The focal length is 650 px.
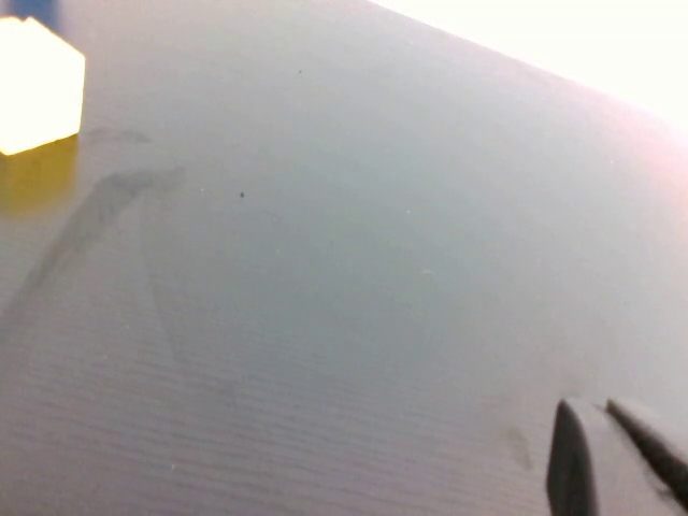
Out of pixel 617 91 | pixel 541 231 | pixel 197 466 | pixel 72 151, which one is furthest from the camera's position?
pixel 617 91

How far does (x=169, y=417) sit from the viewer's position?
0.200 meters

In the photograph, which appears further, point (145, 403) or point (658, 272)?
point (658, 272)

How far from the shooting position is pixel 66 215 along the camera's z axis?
0.247 metres

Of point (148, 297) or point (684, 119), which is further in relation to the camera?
point (684, 119)

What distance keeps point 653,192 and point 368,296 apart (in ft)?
0.949

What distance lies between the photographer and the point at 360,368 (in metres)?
0.243

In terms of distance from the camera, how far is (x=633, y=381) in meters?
0.293

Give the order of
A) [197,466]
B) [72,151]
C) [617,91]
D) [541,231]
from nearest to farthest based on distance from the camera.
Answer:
1. [197,466]
2. [72,151]
3. [541,231]
4. [617,91]

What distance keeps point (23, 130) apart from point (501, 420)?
0.216 metres

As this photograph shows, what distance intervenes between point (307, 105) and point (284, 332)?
18.4 cm

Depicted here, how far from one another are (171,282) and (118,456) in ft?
0.246

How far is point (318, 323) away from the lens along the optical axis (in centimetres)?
25.2

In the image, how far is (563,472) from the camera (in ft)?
0.320

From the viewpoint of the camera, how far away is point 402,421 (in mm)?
231

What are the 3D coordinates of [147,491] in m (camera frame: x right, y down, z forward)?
(-0.051, 0.062, 0.178)

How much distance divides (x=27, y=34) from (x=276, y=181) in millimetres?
119

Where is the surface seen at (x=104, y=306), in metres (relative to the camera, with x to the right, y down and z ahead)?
(-0.079, 0.014, 0.222)

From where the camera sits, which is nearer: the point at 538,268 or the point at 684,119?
the point at 538,268

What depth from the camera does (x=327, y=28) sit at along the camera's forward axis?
47.7 cm

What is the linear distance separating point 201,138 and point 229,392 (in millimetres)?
151

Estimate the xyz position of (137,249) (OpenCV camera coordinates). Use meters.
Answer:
(-0.075, -0.006, 0.247)

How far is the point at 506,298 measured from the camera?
0.309 meters
